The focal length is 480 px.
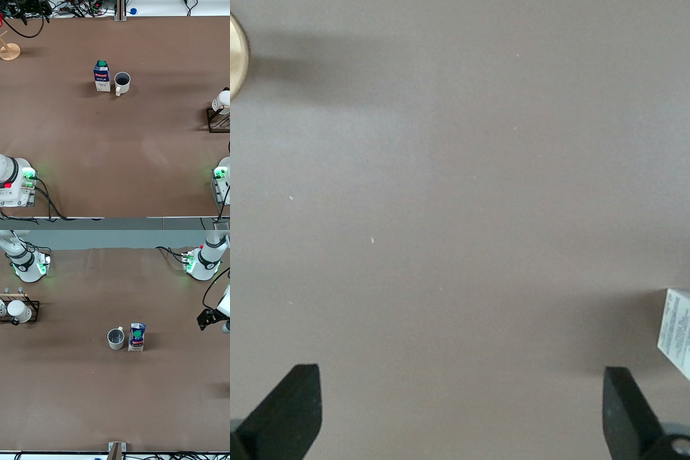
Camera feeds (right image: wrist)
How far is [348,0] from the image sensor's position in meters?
0.518

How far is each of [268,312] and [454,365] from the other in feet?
0.729

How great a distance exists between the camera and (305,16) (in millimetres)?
524

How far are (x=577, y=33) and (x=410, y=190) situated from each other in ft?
0.819

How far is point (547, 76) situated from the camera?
51.3cm

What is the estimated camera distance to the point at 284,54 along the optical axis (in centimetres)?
53.0

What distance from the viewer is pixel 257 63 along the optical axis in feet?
1.751

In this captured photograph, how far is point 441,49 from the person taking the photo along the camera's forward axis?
51.7 centimetres

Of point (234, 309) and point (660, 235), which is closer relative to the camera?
point (660, 235)

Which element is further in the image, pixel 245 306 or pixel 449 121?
pixel 245 306

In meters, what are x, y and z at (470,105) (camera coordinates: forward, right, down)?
(0.522, 0.011, -0.136)

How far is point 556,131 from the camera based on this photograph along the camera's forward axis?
519mm

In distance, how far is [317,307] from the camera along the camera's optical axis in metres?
0.561

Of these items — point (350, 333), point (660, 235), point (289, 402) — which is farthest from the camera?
point (350, 333)

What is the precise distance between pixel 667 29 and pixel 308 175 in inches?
16.76

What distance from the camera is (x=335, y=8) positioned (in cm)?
52.0

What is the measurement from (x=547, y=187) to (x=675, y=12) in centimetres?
23.4

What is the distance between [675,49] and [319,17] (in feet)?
1.274

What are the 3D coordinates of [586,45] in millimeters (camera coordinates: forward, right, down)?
(506, 137, -200)

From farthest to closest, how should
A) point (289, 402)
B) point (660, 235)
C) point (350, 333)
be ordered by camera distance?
point (350, 333)
point (660, 235)
point (289, 402)

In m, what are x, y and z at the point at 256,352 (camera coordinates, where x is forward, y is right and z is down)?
(0.573, -0.233, 0.141)

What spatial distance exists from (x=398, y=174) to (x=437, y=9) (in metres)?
0.184

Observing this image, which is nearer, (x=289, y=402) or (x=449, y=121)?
(x=289, y=402)
